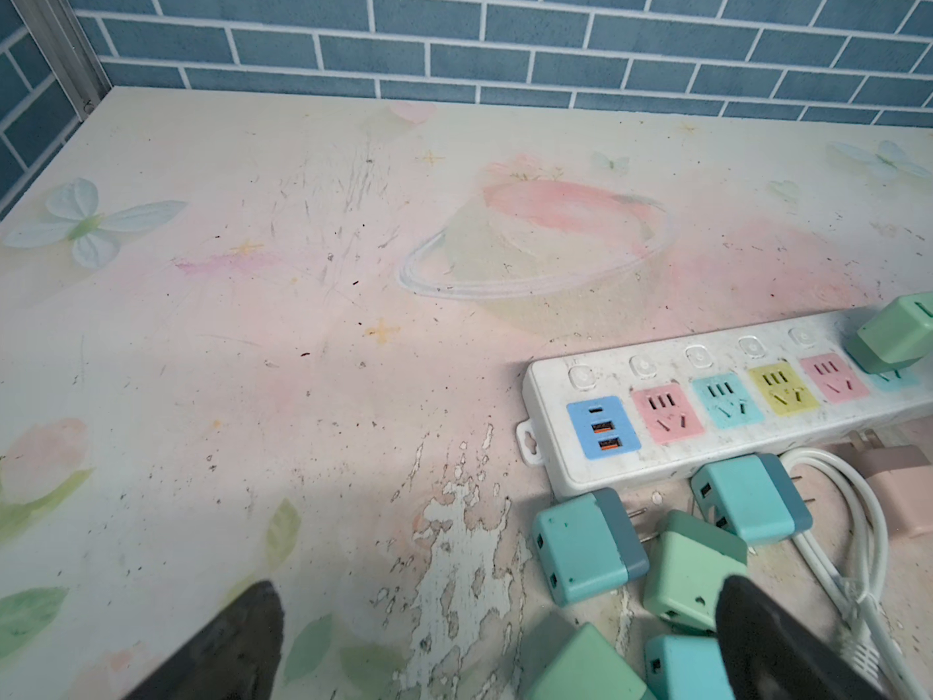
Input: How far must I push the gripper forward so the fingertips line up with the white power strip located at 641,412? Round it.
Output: About 16 centimeters
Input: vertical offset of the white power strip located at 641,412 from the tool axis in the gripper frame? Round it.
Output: Down: 7 centimeters
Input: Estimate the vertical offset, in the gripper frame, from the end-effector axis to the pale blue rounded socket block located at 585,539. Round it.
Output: Down: 9 centimeters
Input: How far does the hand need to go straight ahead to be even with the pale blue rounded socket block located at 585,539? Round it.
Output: About 10 centimeters
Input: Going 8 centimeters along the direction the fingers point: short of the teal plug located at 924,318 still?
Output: Yes
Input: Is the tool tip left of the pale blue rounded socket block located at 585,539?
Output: Yes
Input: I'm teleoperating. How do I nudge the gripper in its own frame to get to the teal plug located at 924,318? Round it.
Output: Right: 27 centimeters, down: 2 centimeters and forward: 18 centimeters
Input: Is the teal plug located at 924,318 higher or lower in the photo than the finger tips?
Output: Higher
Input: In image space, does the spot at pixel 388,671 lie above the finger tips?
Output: No
